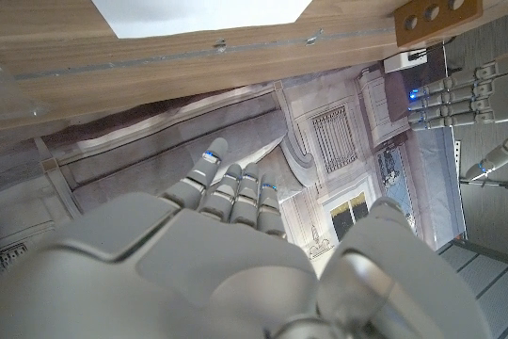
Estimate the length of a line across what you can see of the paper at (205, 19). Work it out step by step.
Physical size ~ 21.5 cm
Opposite edges: (104, 19), (296, 19)
Size in the image = 296 - 104 = 192 px
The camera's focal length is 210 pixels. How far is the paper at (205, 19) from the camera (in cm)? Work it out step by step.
Distance from the camera = focal length * physical size / size in the image = 210 * 21.5 / 192 = 23.5 cm
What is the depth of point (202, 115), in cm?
55.6
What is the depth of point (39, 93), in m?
0.30
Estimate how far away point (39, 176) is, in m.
0.45
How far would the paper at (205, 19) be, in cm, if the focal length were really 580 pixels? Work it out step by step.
Distance from the camera = focal length * physical size / size in the image = 580 * 21.5 / 192 = 64.9 cm
